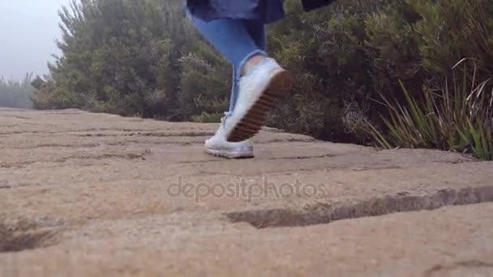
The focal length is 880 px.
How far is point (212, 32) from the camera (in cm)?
248.4
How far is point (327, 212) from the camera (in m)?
1.795
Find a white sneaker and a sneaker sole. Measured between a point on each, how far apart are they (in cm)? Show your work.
White sneaker: at (256, 100), depth: about 231.4 cm
Sneaker sole: at (261, 108), depth: about 233.3 cm
Gap across the image: about 2.5 cm
Depth gap = 233.3 - 231.4 = 1.9 cm
Total distance = sqrt(gap across the image^2 + depth gap^2) = sqrt(2.5^2 + 1.9^2) = 3.1 cm
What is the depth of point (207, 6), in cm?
237.4
